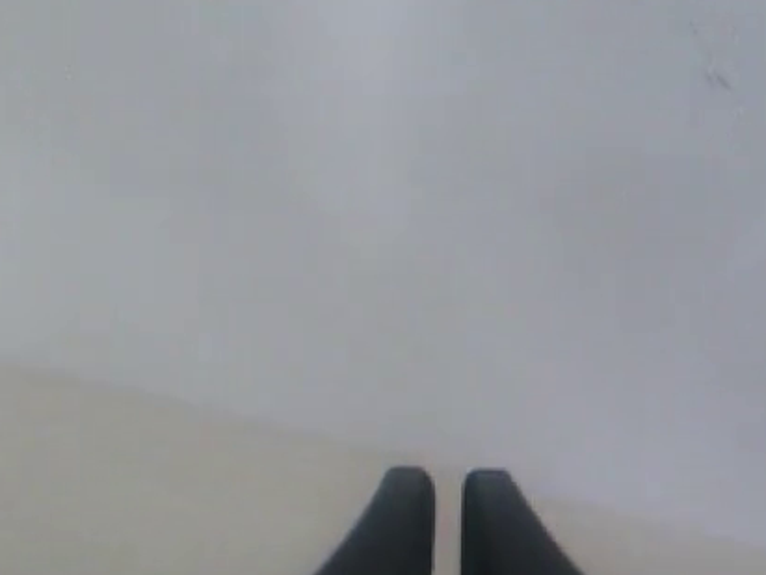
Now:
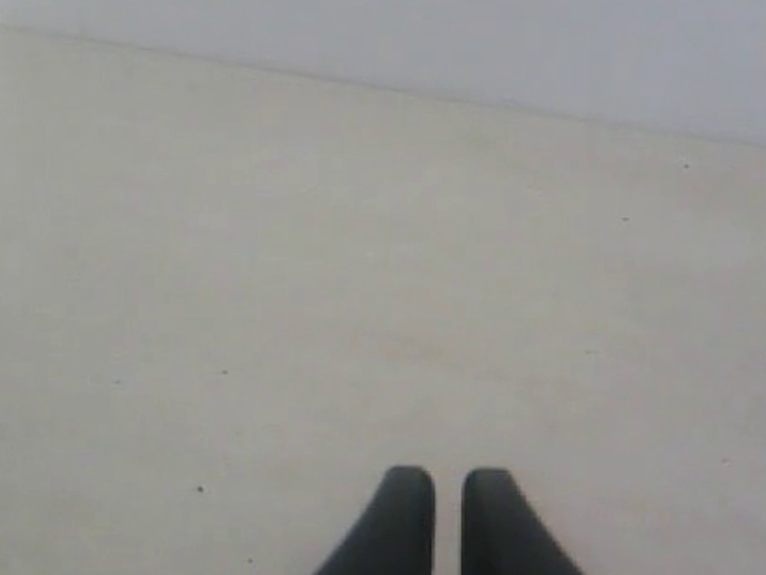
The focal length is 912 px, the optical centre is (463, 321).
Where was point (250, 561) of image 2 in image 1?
out of view
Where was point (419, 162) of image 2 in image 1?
[345, 505]
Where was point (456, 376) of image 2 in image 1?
out of view
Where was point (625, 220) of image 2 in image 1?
out of view
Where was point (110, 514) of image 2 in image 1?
out of view
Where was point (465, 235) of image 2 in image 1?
out of view
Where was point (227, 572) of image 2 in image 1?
out of view
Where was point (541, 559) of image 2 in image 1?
on the gripper
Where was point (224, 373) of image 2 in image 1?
out of view
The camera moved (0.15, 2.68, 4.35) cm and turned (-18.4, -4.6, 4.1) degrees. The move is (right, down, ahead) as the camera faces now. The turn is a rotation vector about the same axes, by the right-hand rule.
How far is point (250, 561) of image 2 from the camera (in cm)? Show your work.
Match in image 1: out of view, so can't triangulate
Depth by eye ~ 32.5 cm
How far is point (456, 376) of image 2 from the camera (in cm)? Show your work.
Match in image 1: out of view, so can't triangulate
Depth by eye ~ 41.6 cm
